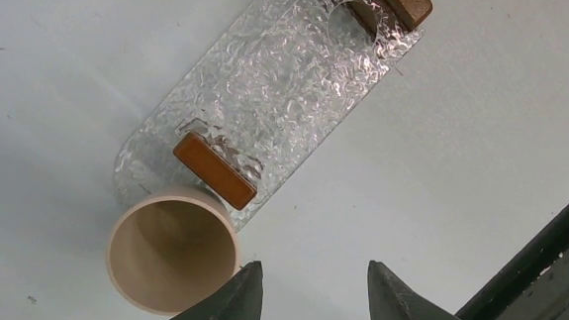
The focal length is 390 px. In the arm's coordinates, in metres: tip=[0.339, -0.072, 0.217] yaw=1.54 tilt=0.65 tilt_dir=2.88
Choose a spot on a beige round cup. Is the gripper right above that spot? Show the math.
Beige round cup: pixel (172, 247)
Where the gripper would land: (277, 178)
Offset right in the picture ≈ -0.090 m
Offset up in the picture ≈ -0.049 m
Picture right, in the arm's axes = (cos(yaw), sin(yaw)) = (cos(1.54), sin(1.54)) = (0.031, 1.000)
Picture up, in the arm's axes = (-sin(yaw), cos(yaw)) = (-1.000, 0.031)
Move = offset right * picture right + offset up * picture up = -0.090 * (0.031, 1.000) + (-0.049) * (-1.000, 0.031) = (0.046, -0.092) m
Target = tip + move = (0.339, -0.072) + (0.046, -0.092) = (0.385, -0.164) m
Distance to move = sqrt(0.046^2 + (-0.092)^2) = 0.103 m
Lined up (within 0.02 m)? 0.103 >= 0.02, so no
